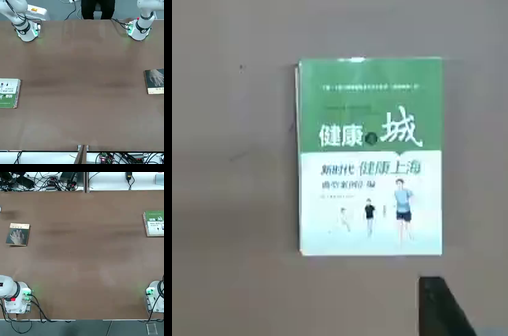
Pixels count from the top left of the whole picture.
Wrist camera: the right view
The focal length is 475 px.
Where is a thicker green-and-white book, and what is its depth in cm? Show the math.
Position in the image: (369, 155)
Opposite edges: (369, 59), (369, 255)
Span in the image = 255 − 59 = 196 px
Real span ≈ 24.1 cm
Depth = focal length × real span ÷ span in the image = 475 × 24.1 ÷ 196 = 58.4 cm
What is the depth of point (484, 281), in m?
0.627
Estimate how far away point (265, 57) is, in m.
0.610
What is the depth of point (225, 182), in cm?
61.5
